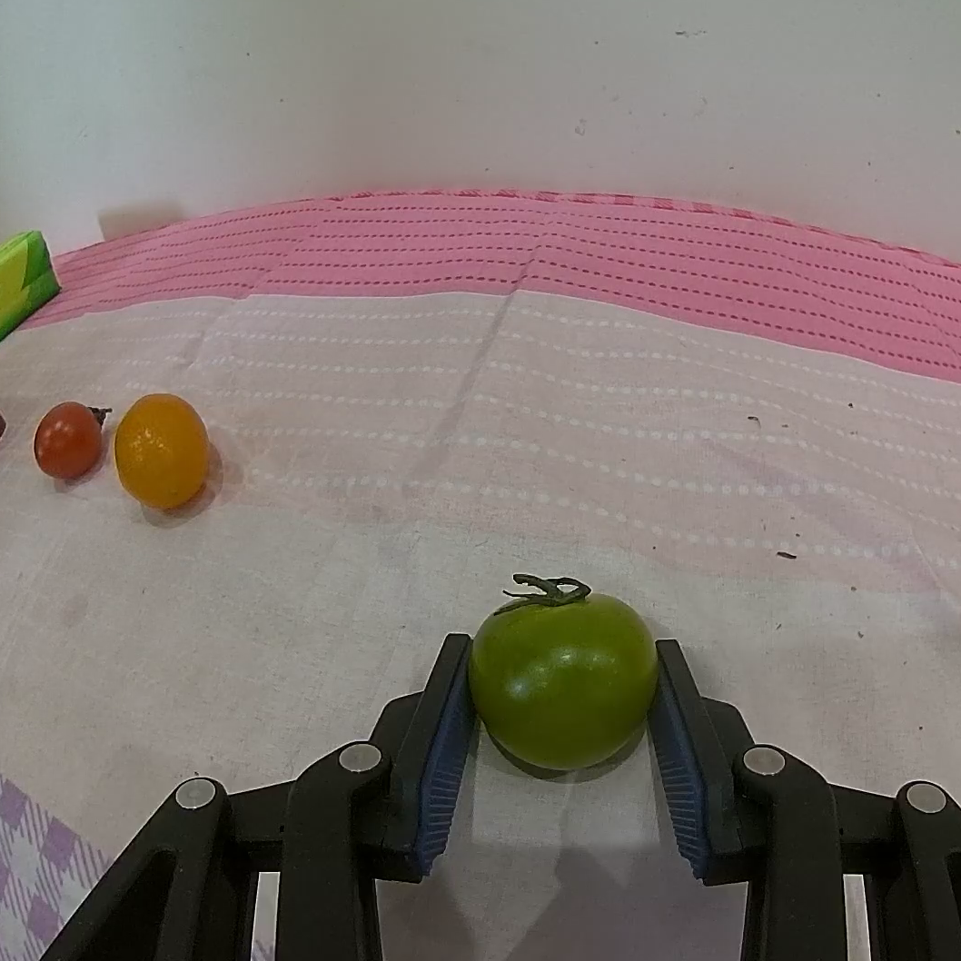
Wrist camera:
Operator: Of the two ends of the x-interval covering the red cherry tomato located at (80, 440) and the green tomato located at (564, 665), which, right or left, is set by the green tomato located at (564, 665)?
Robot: Right
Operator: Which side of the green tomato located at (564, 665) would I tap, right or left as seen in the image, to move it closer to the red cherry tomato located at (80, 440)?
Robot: Right
